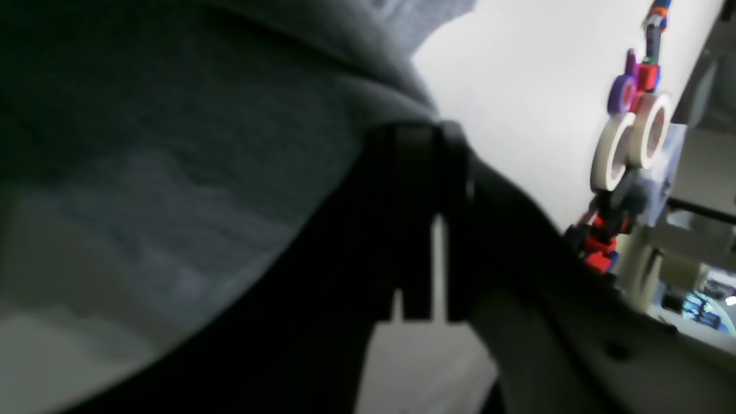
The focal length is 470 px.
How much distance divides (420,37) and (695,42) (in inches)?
42.66

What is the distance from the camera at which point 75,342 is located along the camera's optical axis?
172mm

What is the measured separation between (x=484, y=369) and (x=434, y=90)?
36.2 cm

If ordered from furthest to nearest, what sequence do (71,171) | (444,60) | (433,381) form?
(433,381), (444,60), (71,171)

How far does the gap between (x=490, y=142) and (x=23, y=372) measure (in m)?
0.316

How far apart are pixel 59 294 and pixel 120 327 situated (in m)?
0.024

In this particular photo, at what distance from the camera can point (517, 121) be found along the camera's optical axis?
402 millimetres

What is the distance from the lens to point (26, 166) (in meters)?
0.146

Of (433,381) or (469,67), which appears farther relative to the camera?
(433,381)

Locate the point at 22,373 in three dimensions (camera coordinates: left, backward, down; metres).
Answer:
(0.108, -0.165, 0.052)

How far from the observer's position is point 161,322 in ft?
0.605

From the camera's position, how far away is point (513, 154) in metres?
0.417

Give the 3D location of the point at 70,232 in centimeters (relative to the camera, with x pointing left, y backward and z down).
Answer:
(9.2, -16.0, 0.8)

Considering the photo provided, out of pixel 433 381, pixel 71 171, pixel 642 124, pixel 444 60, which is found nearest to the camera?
pixel 71 171

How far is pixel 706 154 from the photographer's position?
3693 mm

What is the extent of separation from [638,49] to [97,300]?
2.344 feet

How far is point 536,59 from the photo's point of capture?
1.282 feet

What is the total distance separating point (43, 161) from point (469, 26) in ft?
0.801

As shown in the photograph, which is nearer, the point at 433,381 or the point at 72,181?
the point at 72,181

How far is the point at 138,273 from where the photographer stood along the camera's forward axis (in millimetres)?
175

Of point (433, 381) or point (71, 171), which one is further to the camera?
point (433, 381)

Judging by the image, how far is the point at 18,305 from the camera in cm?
15.7

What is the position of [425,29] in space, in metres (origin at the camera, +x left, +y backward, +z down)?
(-0.034, -0.267, -0.103)
